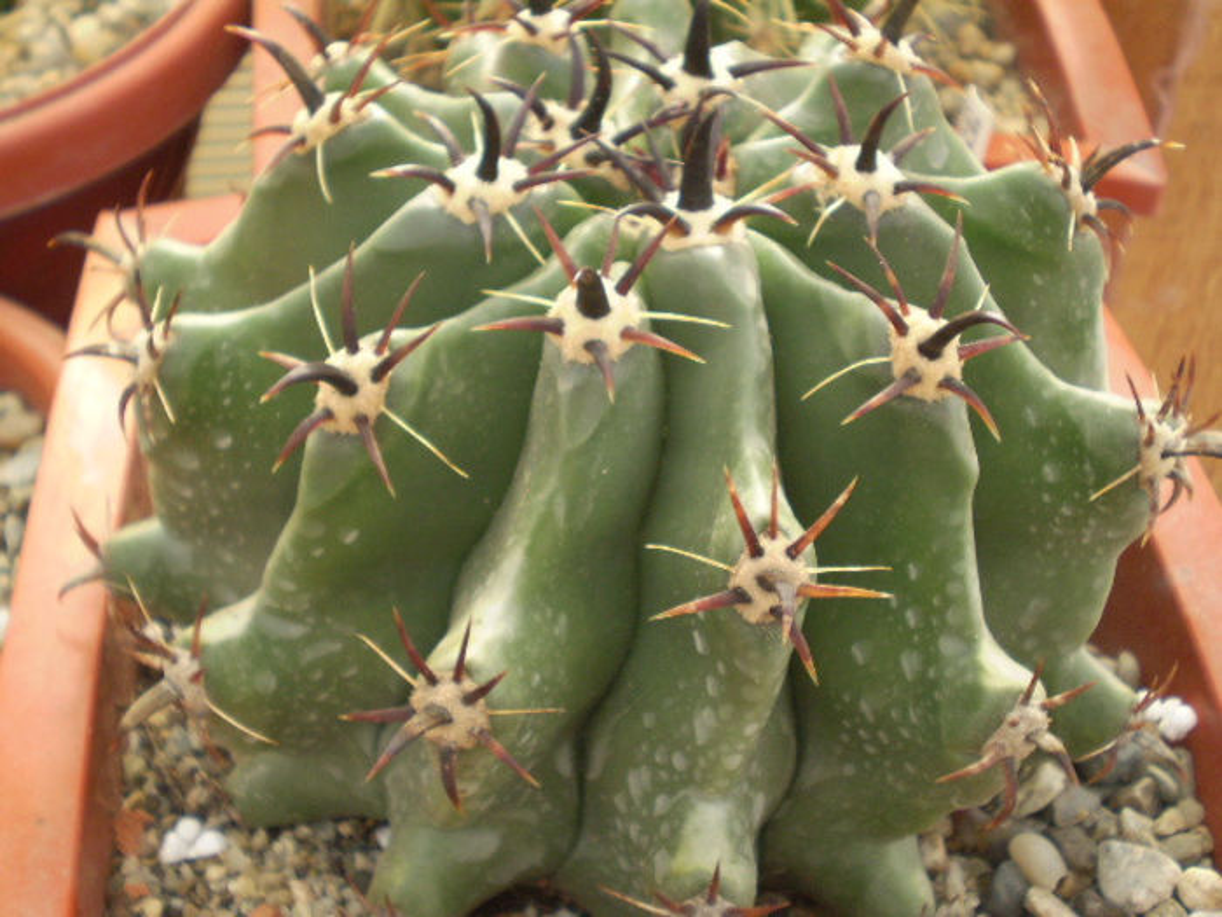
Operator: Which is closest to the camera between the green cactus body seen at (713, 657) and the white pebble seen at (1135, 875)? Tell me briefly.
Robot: The green cactus body is in front.
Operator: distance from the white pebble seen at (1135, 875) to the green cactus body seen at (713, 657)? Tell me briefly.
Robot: About 77 mm apart.
